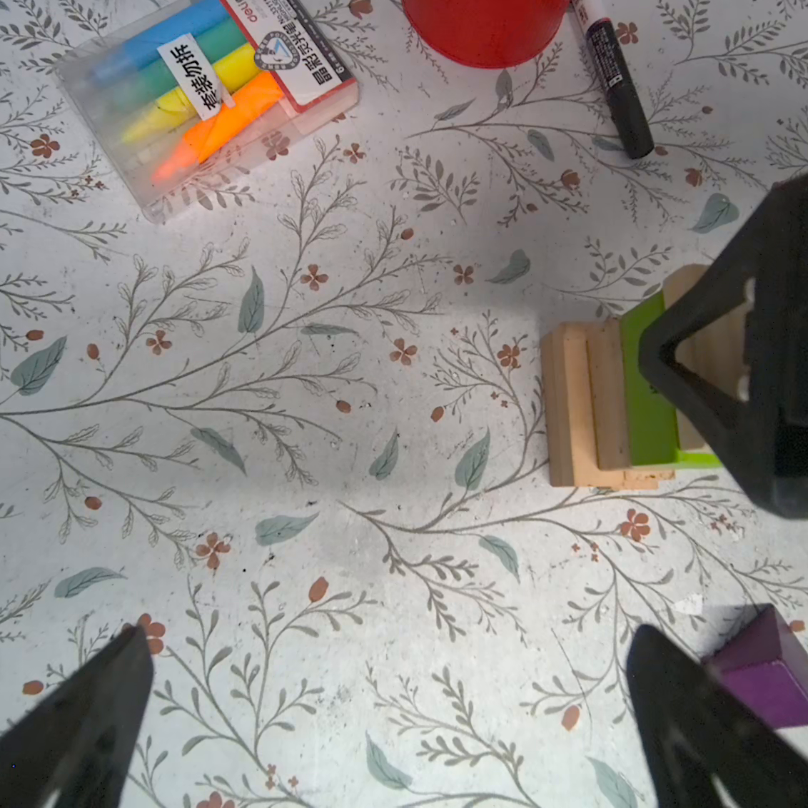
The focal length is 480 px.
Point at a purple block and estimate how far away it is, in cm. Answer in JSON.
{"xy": [761, 667], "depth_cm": 21.8}
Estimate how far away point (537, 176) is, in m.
0.287
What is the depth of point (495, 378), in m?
0.262
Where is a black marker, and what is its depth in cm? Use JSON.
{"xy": [609, 63], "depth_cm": 29.1}
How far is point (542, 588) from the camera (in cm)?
24.2
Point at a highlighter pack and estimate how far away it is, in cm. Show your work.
Location: (223, 78)
Opposite edges: (105, 152), (309, 15)
Apparent span = sqrt((309 - 105)^2 + (152 - 15)^2) = 246 px
Actual span: about 13.5 cm
Distance = focal length * actual span / apparent span = 480 * 13.5 / 246 = 26.3 cm
